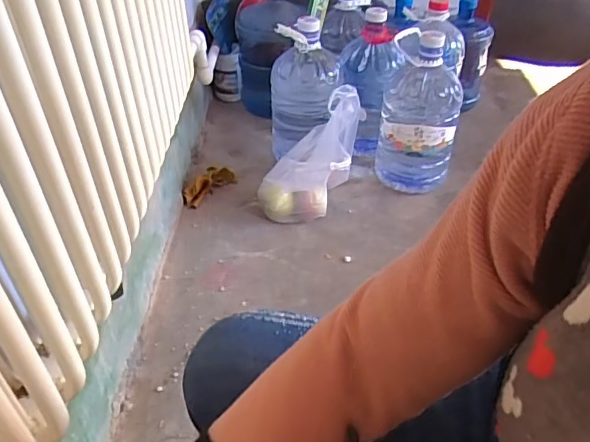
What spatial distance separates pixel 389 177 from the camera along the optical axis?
1.511 m

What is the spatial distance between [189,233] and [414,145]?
2.051 feet

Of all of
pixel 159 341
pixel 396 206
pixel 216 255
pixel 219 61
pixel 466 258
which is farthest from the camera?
pixel 219 61

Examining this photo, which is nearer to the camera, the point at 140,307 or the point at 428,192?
the point at 140,307

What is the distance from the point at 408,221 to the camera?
1.402 meters

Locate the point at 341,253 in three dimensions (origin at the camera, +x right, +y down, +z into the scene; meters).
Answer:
(0.113, 0.080, 1.279)

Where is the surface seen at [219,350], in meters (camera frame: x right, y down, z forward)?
(-0.073, 0.125, 0.505)

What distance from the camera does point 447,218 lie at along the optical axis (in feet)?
1.075

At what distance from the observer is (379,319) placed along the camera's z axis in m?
0.351

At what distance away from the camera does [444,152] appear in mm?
1438

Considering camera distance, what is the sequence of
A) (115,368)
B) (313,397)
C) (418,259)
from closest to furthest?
1. (418,259)
2. (313,397)
3. (115,368)

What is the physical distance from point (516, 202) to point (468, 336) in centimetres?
10.3

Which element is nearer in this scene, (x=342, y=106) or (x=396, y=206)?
(x=342, y=106)

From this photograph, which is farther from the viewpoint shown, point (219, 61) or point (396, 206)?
point (219, 61)

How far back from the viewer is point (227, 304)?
1150 mm

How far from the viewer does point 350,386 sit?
38.6 cm

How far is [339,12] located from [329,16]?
0.124ft

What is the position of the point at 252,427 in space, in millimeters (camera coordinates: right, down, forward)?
(-31, 151, 384)

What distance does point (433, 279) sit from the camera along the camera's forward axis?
1.064ft

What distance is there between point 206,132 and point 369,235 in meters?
0.735

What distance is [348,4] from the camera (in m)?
1.641

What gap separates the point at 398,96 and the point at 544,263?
1.142m

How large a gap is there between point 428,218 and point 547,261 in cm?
118.3
